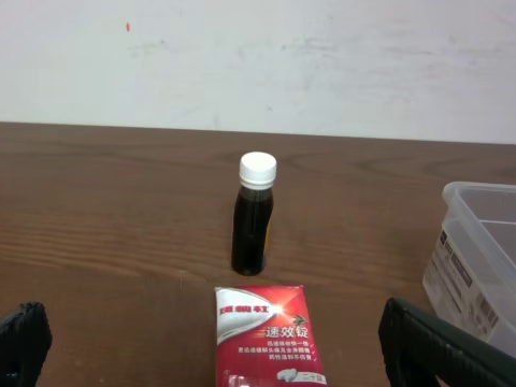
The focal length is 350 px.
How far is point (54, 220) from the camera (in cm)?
40.5
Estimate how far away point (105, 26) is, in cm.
54.2
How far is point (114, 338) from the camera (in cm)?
27.7
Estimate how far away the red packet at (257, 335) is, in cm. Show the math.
True size ≈ 6.5 cm
Opposite edges: (216, 335), (313, 335)
Size in the image = 313 − 216 = 97 px
Distance from the camera = focal length × true size ÷ size in the image = 350 × 6.5 ÷ 97 = 23.5 cm
